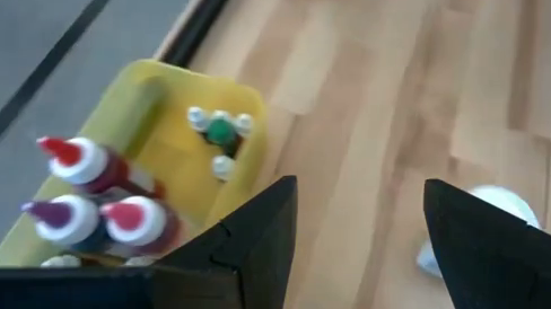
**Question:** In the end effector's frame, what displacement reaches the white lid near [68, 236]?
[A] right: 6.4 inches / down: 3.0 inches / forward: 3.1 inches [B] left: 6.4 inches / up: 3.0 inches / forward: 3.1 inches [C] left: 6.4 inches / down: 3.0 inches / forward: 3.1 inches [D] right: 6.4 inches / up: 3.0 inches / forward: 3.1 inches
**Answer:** C

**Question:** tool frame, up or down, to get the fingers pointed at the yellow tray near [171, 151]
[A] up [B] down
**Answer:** B

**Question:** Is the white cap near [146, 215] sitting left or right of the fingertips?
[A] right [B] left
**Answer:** B

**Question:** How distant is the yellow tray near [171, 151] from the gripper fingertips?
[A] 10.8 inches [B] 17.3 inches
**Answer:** A

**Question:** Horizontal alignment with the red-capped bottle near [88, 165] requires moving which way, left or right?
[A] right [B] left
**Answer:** B

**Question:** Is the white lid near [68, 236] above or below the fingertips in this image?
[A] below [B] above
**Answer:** A

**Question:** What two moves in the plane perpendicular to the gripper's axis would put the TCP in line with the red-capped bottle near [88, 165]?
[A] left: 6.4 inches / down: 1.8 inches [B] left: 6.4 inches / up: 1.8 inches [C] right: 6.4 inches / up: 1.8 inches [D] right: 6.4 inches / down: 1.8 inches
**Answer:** A

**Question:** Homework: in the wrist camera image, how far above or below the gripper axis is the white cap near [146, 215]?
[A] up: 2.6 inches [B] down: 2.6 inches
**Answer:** B

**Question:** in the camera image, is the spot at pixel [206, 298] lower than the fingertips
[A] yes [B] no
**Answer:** A

